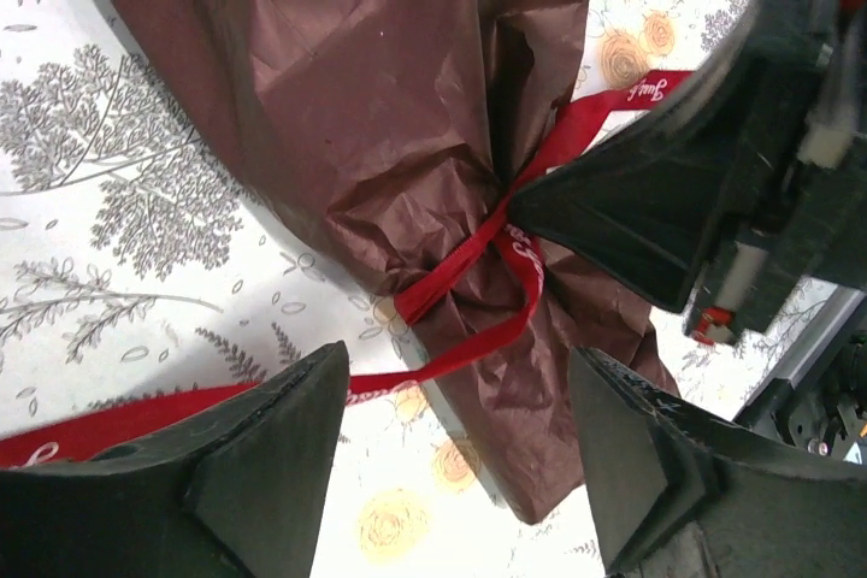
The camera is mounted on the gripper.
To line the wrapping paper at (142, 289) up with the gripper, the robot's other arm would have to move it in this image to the right.
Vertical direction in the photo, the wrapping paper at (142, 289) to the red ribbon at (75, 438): down.
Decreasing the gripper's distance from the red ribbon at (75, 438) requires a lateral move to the left.
